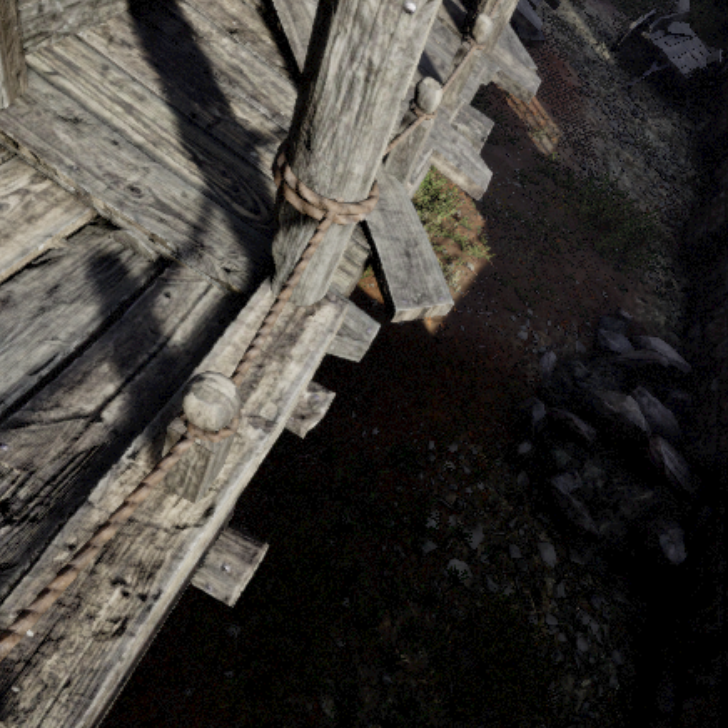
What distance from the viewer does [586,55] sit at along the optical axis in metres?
13.3

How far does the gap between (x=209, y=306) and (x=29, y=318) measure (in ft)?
2.81

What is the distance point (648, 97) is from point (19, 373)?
50.9 feet

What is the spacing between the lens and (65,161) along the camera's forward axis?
2.89 m

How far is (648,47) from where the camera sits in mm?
13390

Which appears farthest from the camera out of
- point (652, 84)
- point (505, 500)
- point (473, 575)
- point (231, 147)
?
point (652, 84)

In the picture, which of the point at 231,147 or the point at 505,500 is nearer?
the point at 231,147

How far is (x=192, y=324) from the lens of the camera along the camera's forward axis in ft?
9.39

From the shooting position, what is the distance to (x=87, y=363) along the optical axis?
2.53 metres

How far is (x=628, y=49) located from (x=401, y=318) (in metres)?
15.3

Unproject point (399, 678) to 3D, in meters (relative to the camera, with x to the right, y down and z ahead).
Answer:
(0.30, 2.67, 4.45)

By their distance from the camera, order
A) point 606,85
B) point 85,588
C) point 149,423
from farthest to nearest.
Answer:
point 606,85, point 149,423, point 85,588

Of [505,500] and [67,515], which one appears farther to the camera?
[505,500]

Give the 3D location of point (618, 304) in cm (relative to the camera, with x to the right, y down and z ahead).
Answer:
(401, -92, 849)

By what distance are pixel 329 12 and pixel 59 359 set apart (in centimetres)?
190

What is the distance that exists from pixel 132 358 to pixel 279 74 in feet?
9.09

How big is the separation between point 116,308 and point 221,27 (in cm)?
266

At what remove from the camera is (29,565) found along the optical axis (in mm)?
2031

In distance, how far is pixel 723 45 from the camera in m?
18.3

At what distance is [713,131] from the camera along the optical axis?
12924mm

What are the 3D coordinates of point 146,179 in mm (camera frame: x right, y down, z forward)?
(-1253, -1053, 3090)

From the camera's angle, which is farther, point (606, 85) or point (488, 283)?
point (606, 85)

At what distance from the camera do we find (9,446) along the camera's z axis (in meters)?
2.22
